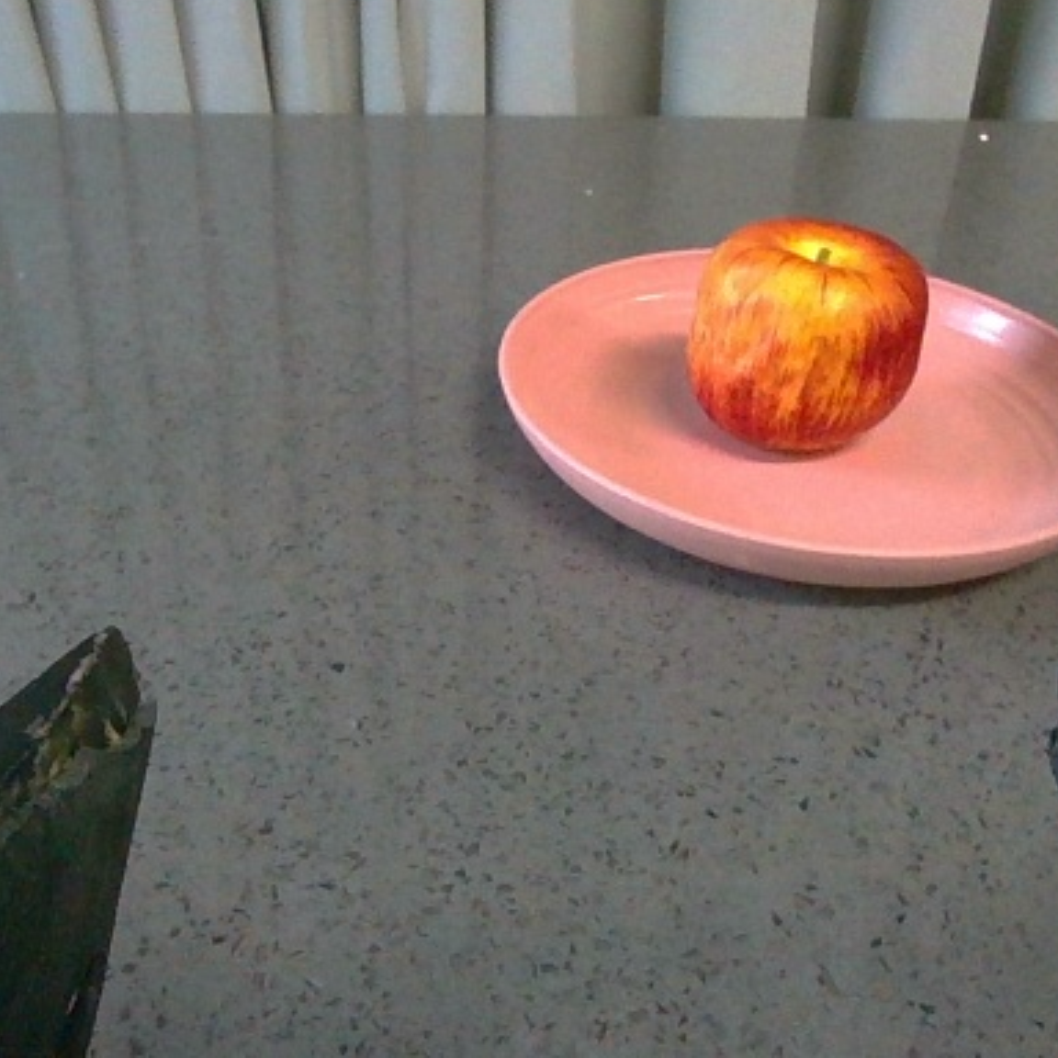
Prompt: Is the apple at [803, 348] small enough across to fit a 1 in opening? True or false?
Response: False.

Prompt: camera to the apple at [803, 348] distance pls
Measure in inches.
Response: 12.1 in from the camera.

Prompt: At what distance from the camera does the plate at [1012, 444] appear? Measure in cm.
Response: Maybe 34.6 cm.

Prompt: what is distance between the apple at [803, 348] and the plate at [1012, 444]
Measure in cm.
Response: ~9.1 cm

